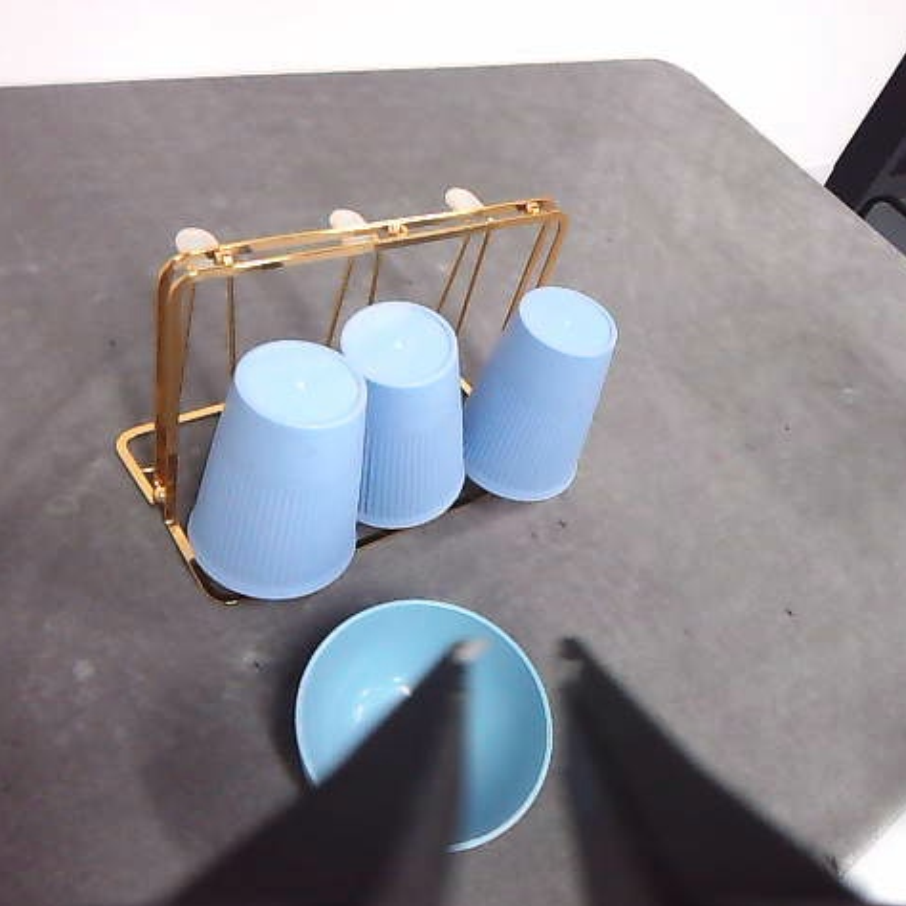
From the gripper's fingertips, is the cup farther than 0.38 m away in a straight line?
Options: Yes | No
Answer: No
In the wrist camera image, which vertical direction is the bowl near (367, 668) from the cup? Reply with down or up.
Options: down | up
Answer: down
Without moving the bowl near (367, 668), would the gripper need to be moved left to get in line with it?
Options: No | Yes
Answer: Yes
